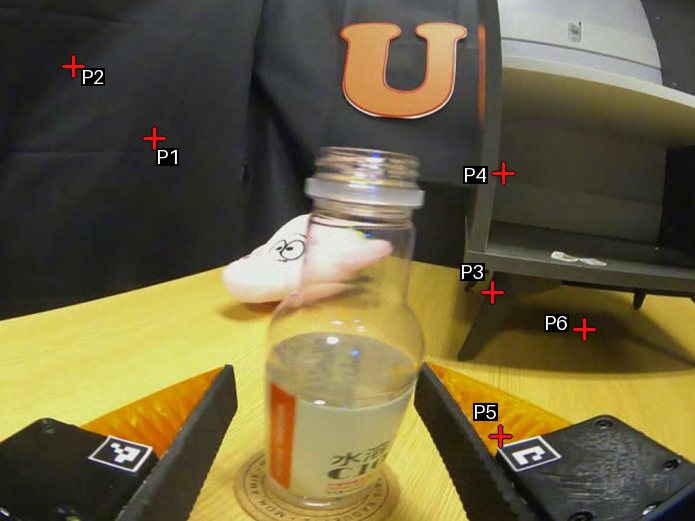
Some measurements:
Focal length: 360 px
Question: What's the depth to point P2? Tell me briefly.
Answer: Depth: 18.1 inches.

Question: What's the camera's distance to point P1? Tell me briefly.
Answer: Around 26.1 inches.

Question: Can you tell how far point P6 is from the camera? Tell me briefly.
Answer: Approximately 15.6 inches.

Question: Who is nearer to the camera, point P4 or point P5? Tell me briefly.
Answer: Going with point P5.

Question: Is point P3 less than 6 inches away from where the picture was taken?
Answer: Nope.

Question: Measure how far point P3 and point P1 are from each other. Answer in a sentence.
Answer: They're about 30.0 inches apart.

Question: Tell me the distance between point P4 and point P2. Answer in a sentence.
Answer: My estimate is 35.4 inches.

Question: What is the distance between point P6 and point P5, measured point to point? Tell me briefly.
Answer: About 16.5 inches apart.

